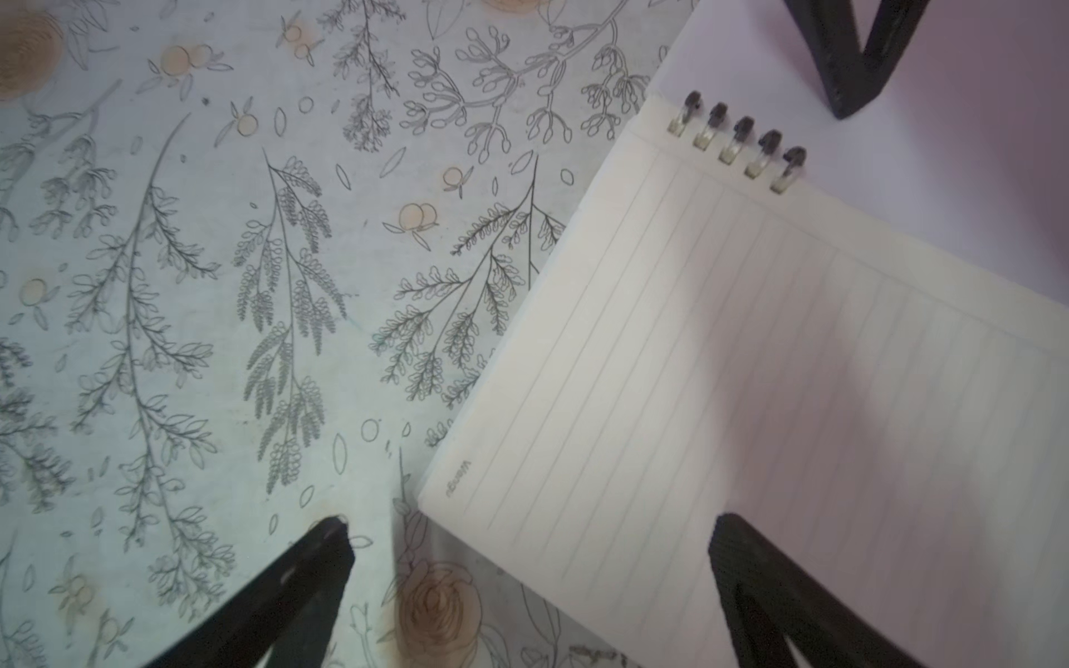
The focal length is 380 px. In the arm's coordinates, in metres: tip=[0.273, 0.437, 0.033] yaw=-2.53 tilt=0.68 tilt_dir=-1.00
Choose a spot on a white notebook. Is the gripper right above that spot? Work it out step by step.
White notebook: pixel (751, 355)
Spot straight below the gripper: (528, 519)
Error right in the image: about 0.074 m
Error up in the image: about 0.047 m
Image right, in the arm's axes = (cos(yaw), sin(yaw)) = (cos(-2.53), sin(-2.53)) = (-0.819, -0.574)
Image up, in the arm's axes = (-sin(yaw), cos(yaw)) = (0.574, -0.819)
Move = error right * image right + error up * image up = 0.074 * (-0.819, -0.574) + 0.047 * (0.574, -0.819) = (-0.034, -0.081) m
Target = tip + move = (0.273, 0.437) + (-0.034, -0.081) = (0.239, 0.356) m
Distance to move = sqrt((-0.034)^2 + (-0.081)^2) = 0.088 m
Lined up (within 0.02 m)? 0.088 >= 0.02, so no
